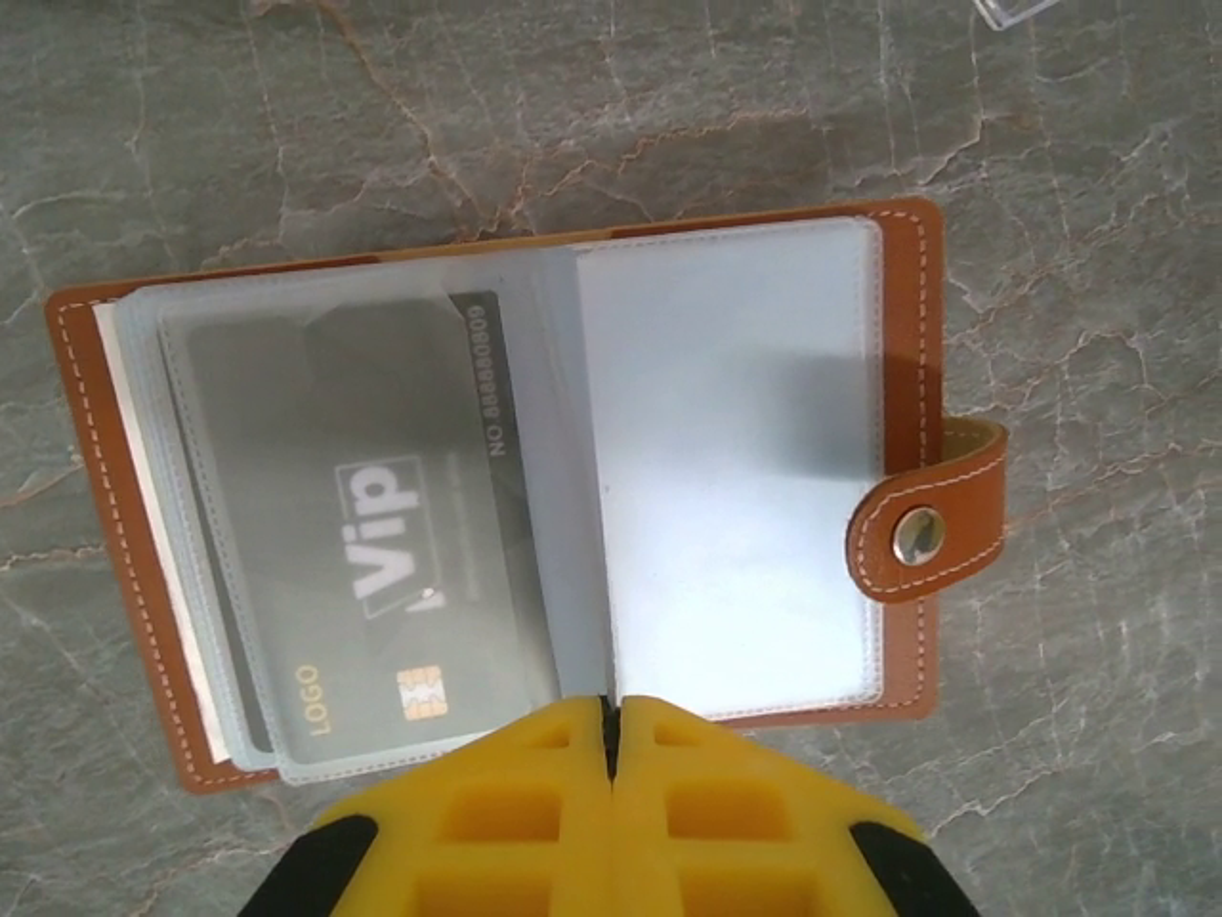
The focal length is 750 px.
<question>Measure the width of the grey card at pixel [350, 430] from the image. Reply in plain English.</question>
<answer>My estimate is 5.7 cm.</answer>
